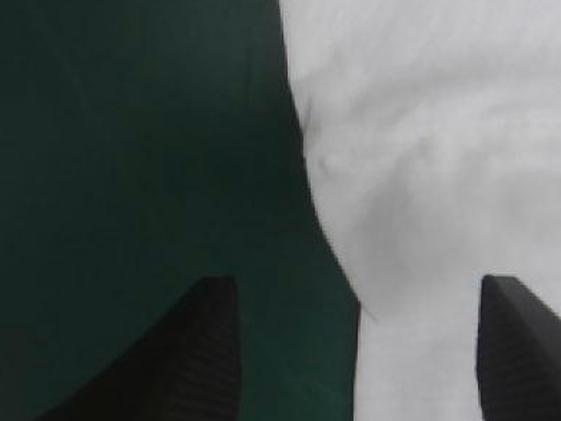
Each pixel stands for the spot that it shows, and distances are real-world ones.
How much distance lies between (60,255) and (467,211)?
0.317ft

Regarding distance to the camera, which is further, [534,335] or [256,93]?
[256,93]

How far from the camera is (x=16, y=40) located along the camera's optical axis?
0.524ft

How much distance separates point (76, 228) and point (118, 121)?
29mm

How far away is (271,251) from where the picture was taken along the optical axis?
16.9 centimetres

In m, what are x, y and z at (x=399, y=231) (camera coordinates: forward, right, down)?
(0.159, 0.027, 0.005)

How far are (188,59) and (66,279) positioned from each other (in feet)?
0.206

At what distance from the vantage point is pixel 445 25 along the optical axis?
0.469 ft

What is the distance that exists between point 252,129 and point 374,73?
31 millimetres

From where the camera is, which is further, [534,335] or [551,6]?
[551,6]

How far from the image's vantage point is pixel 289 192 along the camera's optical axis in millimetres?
163

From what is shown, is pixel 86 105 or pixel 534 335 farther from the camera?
pixel 86 105

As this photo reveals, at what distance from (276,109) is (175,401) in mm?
82

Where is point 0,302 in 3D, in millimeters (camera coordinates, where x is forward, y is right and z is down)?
(184, -68, 22)

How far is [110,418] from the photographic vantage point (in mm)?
82

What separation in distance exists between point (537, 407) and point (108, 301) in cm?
11.6

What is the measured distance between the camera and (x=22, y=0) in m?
0.156

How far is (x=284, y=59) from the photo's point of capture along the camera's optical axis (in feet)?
0.502

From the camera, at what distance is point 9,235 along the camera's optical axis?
17.7 cm

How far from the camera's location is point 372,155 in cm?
15.4

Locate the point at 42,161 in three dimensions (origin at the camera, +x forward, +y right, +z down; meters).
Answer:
(0.169, -0.054, -0.012)
